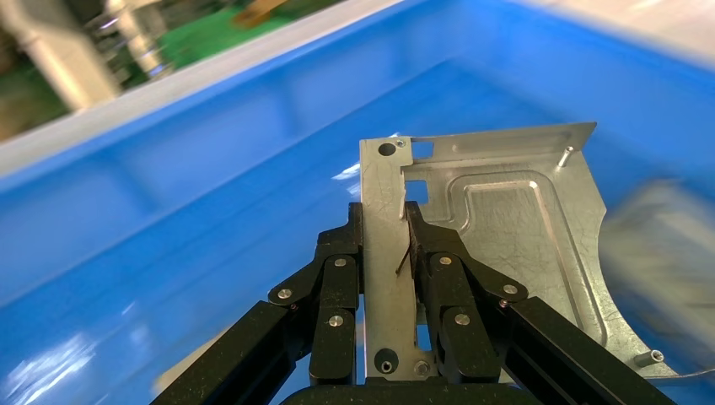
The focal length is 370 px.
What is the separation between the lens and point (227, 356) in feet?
0.28

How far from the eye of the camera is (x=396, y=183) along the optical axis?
170 mm
